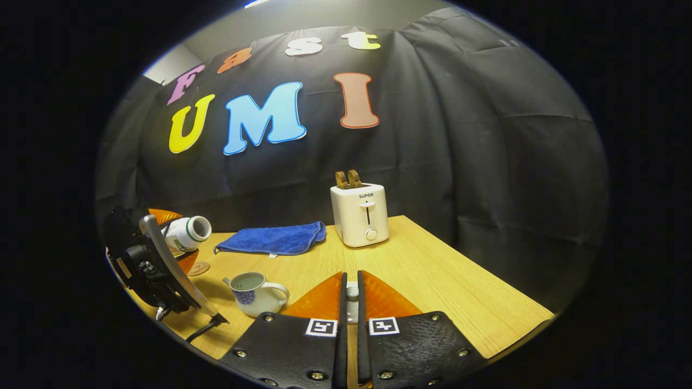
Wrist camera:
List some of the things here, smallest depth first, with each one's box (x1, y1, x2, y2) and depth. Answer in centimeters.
white mug: [223, 272, 290, 317]; 17.3 cm
white toaster: [330, 183, 389, 247]; 42.5 cm
blue cloth: [214, 221, 326, 255]; 46.6 cm
blue letter M: [223, 82, 307, 155]; 57.3 cm

